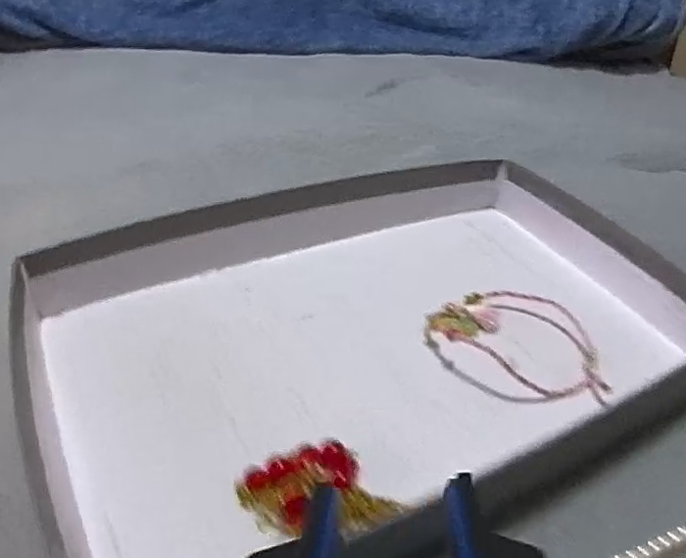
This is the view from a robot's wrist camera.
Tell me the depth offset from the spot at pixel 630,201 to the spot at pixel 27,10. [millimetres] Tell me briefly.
312 millimetres.
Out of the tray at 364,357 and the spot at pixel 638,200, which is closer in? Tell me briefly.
The tray at 364,357 is nearer.
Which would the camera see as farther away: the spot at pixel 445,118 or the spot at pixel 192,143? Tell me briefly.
the spot at pixel 445,118
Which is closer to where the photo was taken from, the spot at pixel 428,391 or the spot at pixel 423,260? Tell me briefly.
Pretty sure it's the spot at pixel 428,391.
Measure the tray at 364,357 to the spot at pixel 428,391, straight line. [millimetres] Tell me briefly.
Just about 34 millimetres.
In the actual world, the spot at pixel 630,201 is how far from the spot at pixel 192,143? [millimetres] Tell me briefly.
Somewhere around 358 millimetres.
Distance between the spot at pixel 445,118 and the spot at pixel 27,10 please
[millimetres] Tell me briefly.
660 millimetres or so.
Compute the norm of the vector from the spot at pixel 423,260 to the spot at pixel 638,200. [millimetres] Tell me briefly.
It's about 241 millimetres.
